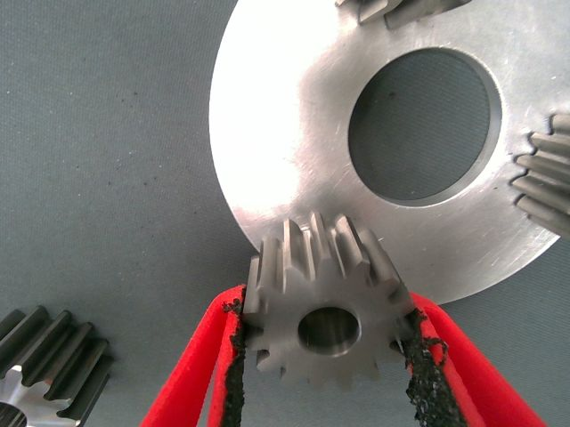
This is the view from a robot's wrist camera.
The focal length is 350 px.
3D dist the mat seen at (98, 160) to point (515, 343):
19 cm
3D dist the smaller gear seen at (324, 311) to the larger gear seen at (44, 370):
10 cm
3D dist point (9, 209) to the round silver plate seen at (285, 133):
10 cm
